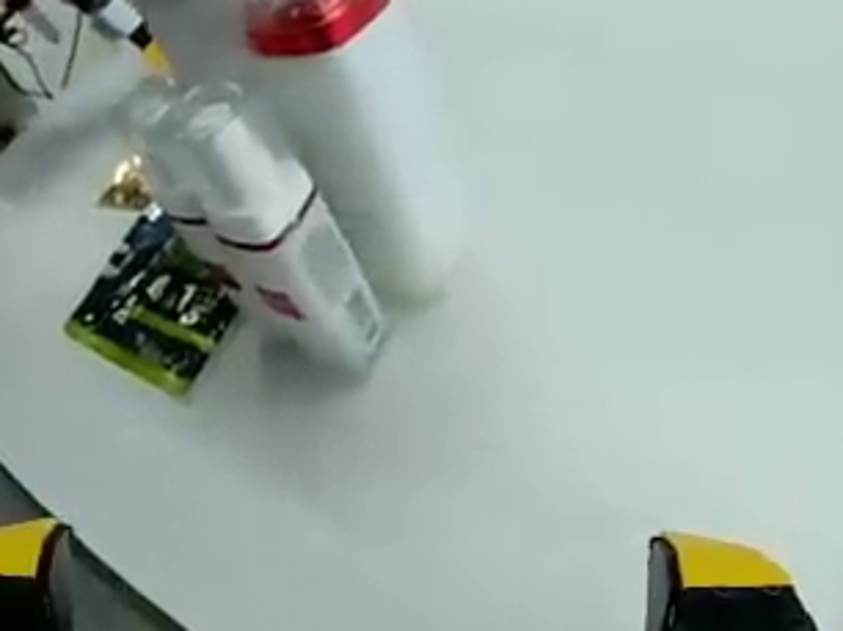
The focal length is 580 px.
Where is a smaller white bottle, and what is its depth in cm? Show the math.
Location: (293, 263)
Edges: (227, 258), (327, 204)
Size in the image = √((327 − 227)² + (258 − 204)²) = 114 px
Actual size ≈ 3.4 cm
Depth = focal length × actual size ÷ size in the image = 580 × 3.4 ÷ 114 = 17.3 cm
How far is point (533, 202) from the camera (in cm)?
24.8
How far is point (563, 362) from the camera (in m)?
0.20
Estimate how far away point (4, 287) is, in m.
0.36
